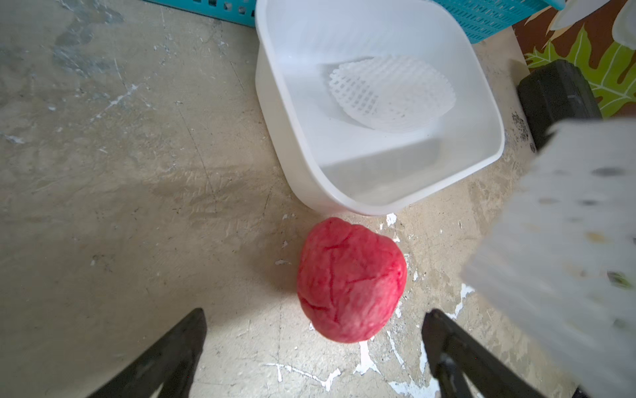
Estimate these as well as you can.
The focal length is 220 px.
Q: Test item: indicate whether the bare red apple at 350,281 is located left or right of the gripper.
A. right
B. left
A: A.
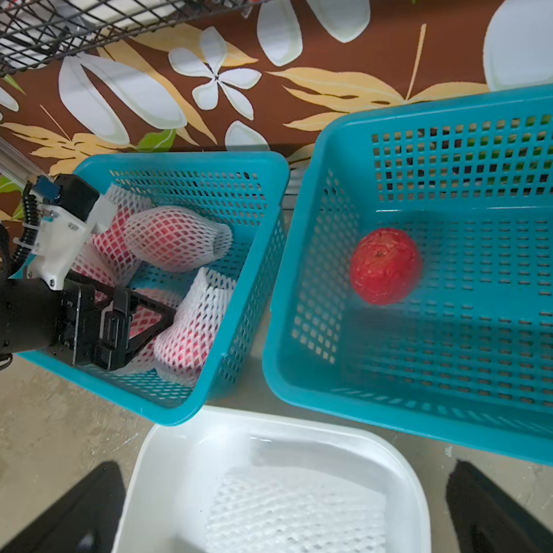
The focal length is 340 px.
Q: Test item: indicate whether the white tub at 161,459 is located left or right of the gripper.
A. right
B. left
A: B.
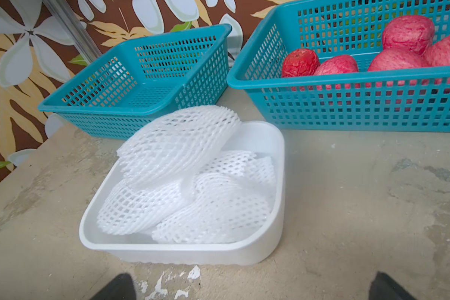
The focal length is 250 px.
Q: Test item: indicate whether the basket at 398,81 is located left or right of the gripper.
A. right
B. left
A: A.
